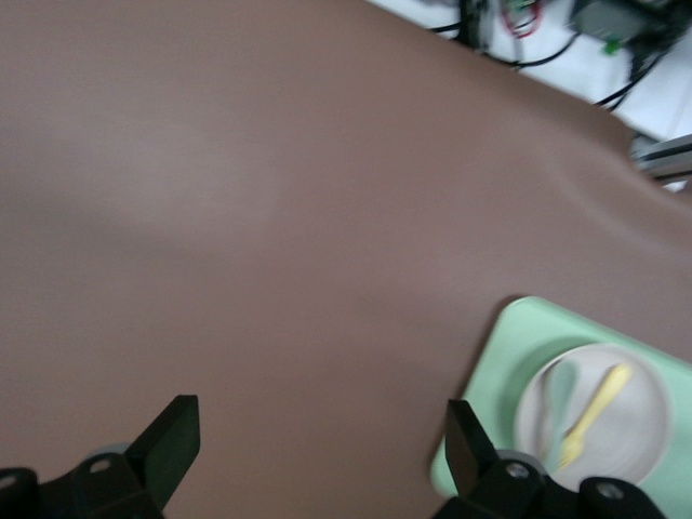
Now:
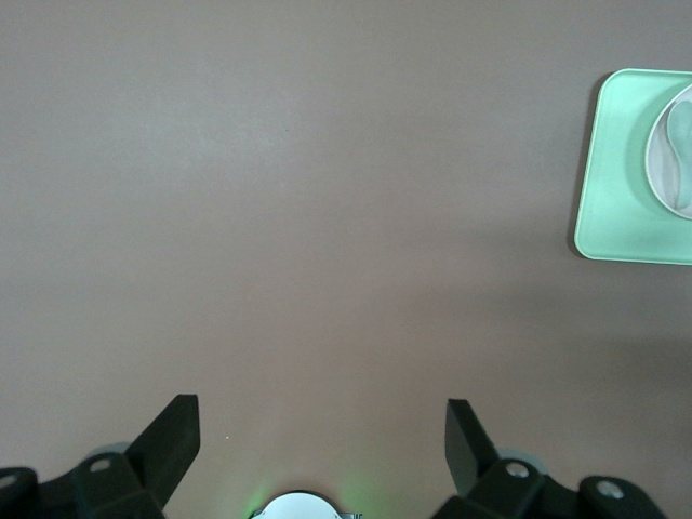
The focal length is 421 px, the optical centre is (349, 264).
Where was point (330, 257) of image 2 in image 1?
[141, 394]
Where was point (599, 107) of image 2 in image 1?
[499, 326]
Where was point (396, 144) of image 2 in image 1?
[265, 289]
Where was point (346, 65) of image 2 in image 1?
[237, 182]
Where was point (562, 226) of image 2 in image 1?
[426, 444]
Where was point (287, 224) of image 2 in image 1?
[101, 336]
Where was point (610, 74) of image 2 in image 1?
[520, 296]
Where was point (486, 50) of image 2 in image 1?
[397, 223]
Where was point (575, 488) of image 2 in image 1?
on the gripper
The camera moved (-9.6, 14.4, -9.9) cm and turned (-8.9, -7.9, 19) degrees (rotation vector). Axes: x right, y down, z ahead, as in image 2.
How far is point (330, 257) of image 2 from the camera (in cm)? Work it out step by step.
Same point in image 1: (141, 394)
Lens distortion: small
With the camera's turn undone = (141, 394) rotated by (8.9, 7.9, -19) degrees = (253, 367)
Parallax in y = 367 - 257 = 110 px
Pixels from centre = 367 - 264 = 103 px
Depth = (focal length · move down - pixels from centre · move ahead) / parallax = (421 · 14.4 - 103 · (-9.9)) / 110 = (6062.4 - (-1019.7)) / 110 = 7082.1 / 110 = 64.4 cm
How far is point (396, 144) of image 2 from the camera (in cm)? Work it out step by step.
Same point in image 1: (265, 289)
Lens distortion: small
With the camera's turn undone = (265, 289) rotated by (8.9, 7.9, -19) degrees = (325, 241)
Parallax in y = 241 - 144 = 97 px
Pixels from centre = 241 - 264 = -23 px
Depth = (focal length · move down - pixels from centre · move ahead) / parallax = (421 · 14.4 - (-23) · (-9.9)) / 97 = (6062.4 - 227.7) / 97 = 5834.7 / 97 = 60.2 cm
